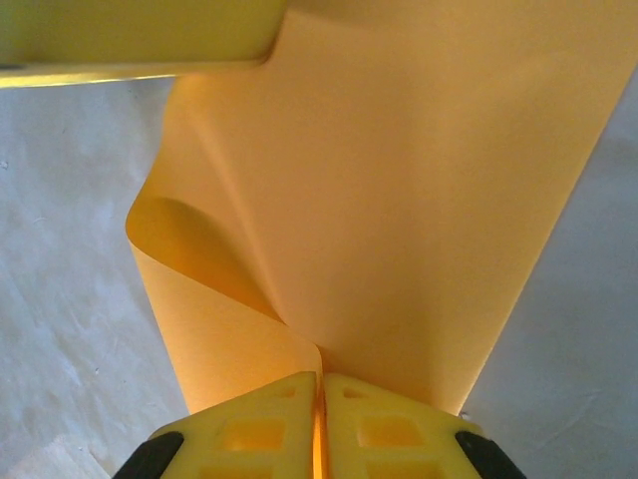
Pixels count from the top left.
What's the depth of the spot at pixel (266, 214) in this frame? Roughly is fine.
Answer:
0.10 m
Distance between the spot at pixel (388, 236) and the spot at pixel (266, 214) please
Roughly is fine.
Answer:
0.03 m
Can you tell me whether the spot at pixel (281, 312) or the spot at pixel (530, 239) is closer to the camera?
Answer:
The spot at pixel (530, 239)
Is the gap between the camera and the spot at pixel (485, 425) smaller than 0.15 m? Yes or no?
Answer:
Yes
What's the distance to the spot at pixel (388, 236) from the camera position? Roughly is fine.
Answer:
0.08 m
Estimate how far from the lens the spot at pixel (326, 90) is. Roughly is fine.
Answer:
0.08 m
How far does the spot at pixel (400, 399) lie from the point of view of this shot? Roughly is fine.
Answer:
0.08 m
Let me check the distance from the spot at pixel (530, 239) to the spot at pixel (400, 399). Roughly is fine.
Answer:
0.04 m
